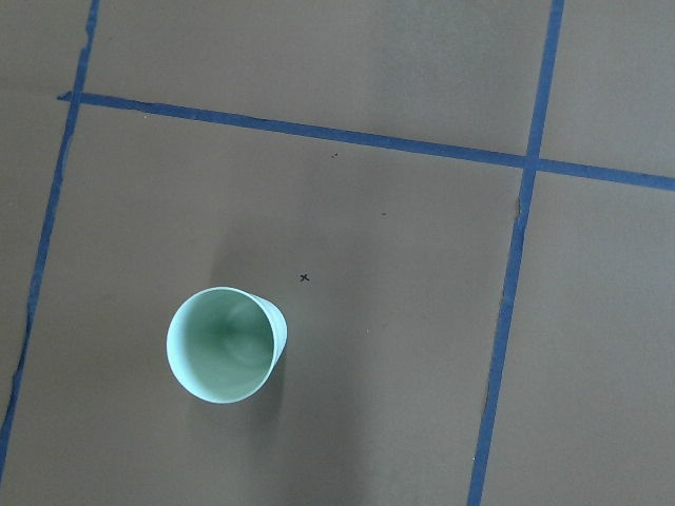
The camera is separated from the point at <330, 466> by 0.397 m.
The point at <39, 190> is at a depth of 0.436 m.
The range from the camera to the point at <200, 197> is 0.421 m.
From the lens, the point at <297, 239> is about 0.411 m away.
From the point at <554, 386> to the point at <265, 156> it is 0.301 m.
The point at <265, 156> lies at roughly 0.418 m from the camera.
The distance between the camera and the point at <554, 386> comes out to 0.385 m.
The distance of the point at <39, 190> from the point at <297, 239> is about 0.239 m.
